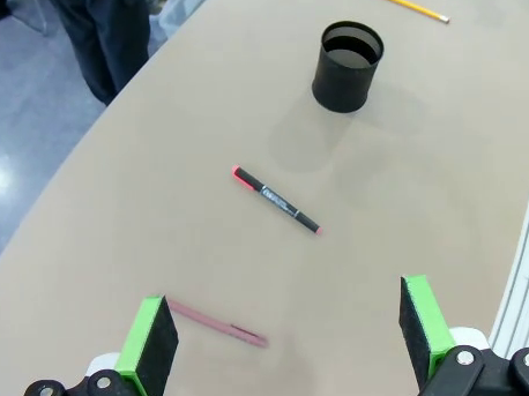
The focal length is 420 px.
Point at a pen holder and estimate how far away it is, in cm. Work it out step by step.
Location: (351, 51)
Opposite edges: (330, 110), (359, 23)
Size in pixels = √((359 − 330)² + (110 − 23)²) = 92 px
Actual size ≈ 12.7 cm
Depth = focal length × actual size ÷ size in pixels = 420 × 12.7 ÷ 92 = 58.0 cm
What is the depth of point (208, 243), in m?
0.499
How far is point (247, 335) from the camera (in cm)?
44.8
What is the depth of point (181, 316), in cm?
46.0
